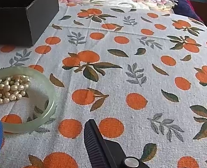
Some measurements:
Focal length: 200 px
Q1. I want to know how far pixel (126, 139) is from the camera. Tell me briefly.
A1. The distance between the lens and pixel (126, 139) is 6.2 inches.

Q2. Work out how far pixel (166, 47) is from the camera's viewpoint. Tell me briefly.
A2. Measured from the camera, pixel (166, 47) is 10.6 inches away.

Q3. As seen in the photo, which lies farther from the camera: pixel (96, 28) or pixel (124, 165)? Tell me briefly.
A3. Of pixel (96, 28) and pixel (124, 165), the one with the larger depth is pixel (96, 28).

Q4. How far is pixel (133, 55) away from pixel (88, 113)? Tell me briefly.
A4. The actual distance between pixel (133, 55) and pixel (88, 113) is close to 4.2 inches.

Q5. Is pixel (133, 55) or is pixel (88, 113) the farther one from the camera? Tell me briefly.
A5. Of pixel (133, 55) and pixel (88, 113), the one sitting further away is pixel (133, 55).

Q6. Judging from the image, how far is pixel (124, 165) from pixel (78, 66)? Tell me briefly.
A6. A string stretched from pixel (124, 165) to pixel (78, 66) would measure 6.2 inches.

